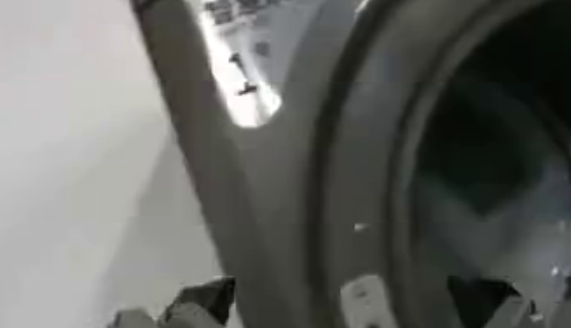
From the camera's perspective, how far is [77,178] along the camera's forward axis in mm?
1162

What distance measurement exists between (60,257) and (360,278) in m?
0.88

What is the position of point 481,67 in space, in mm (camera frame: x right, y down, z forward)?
(165, -81, 474)

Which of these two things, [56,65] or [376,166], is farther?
[56,65]

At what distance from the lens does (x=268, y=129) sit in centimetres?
42.6

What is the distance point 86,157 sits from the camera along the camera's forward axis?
116.8 cm

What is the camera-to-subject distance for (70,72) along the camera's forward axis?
1189 millimetres

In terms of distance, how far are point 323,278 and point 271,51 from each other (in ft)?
0.56

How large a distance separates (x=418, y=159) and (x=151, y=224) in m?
0.83

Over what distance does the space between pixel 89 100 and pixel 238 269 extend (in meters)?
0.85

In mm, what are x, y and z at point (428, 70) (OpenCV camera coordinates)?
(108, -70, 425)

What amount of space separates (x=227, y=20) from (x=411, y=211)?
19.7 cm

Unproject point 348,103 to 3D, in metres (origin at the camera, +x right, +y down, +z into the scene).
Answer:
(0.047, -0.045, 0.424)

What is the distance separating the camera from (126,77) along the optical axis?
3.902 ft

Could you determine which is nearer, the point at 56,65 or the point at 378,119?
the point at 378,119

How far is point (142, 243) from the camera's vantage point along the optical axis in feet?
3.77

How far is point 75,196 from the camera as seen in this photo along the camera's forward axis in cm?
115.8

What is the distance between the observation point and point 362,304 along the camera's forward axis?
41.3cm

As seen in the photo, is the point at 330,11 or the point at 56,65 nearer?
the point at 330,11

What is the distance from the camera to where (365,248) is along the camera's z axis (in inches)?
16.35

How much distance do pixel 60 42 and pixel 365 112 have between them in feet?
3.13
